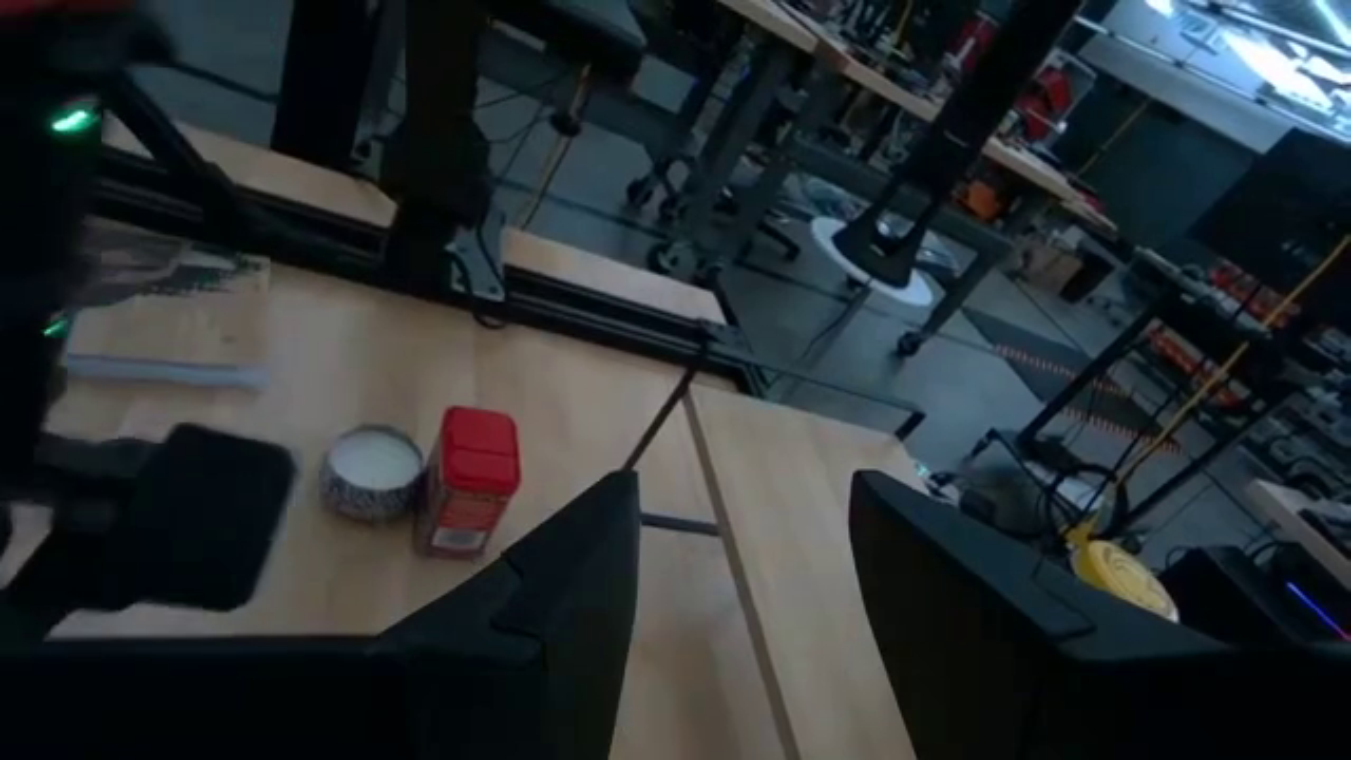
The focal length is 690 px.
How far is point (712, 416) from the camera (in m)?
0.46
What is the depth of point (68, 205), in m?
0.17
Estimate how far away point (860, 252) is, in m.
1.84
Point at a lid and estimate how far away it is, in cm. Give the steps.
Pixel: (480, 452)
Edge pixels: (442, 451), (518, 451)
Size in pixels = 518 − 442 = 76 px
True size ≈ 4.5 cm
Distance from the camera = focal length × true size ÷ size in pixels = 690 × 4.5 ÷ 76 = 40.9 cm
